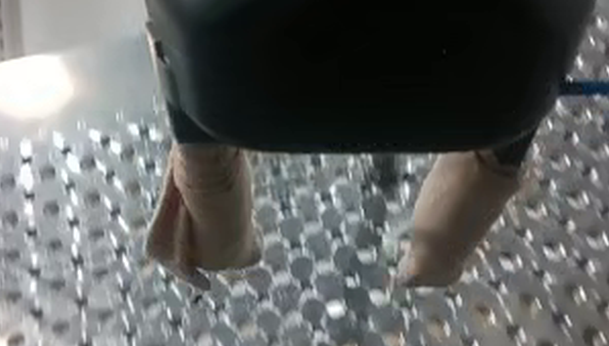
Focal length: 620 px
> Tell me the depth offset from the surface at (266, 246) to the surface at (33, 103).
4.3 centimetres.
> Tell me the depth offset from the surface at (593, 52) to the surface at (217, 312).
-5.3 centimetres.
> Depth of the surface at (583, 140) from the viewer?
30.2 centimetres.
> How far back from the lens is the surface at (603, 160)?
29.6 centimetres.
